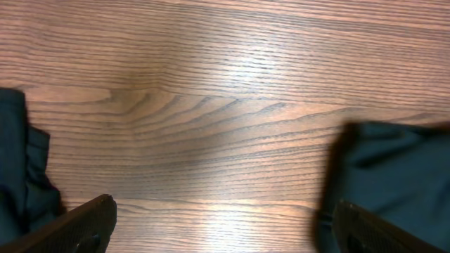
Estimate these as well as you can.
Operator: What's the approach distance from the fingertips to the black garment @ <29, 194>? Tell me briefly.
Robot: Close to 10.8 centimeters.
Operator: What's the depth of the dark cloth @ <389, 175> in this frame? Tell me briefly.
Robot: It's 27.2 centimeters away.
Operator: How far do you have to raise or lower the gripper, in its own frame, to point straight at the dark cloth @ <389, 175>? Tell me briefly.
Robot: Shift 10.0 centimeters down.
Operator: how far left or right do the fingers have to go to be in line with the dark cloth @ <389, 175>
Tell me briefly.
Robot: 19.7 centimeters right to line up with the dark cloth @ <389, 175>.
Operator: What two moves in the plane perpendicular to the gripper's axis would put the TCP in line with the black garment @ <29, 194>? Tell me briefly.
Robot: Go 20.3 centimeters left and 9.3 centimeters down.
